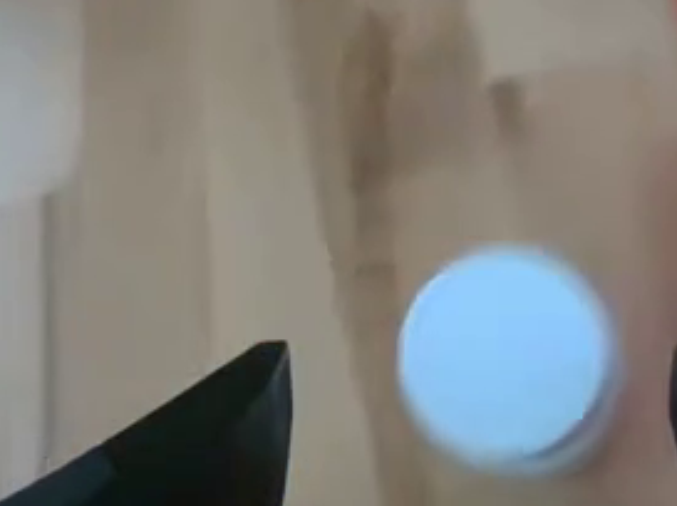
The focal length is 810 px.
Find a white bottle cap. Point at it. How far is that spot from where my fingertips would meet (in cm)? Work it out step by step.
Where the fingertips would meet: at (486, 378), depth ≈ 11.0 cm
White bottle cap: at (507, 338), depth ≈ 13.5 cm
Ahead = object depth - fingertip depth = 13.5 - 11.0 = 2.5 cm
Right of the fingertips ≈ 0.6 cm
Down from the fingertips ≈ -0.2 cm
Distance = √(ahead² + right² + down²) = √(2.5² + 0.6² + (-0.2)²) = 2.6 cm
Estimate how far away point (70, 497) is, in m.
0.064
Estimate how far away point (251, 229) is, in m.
0.236
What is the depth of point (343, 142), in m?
0.236
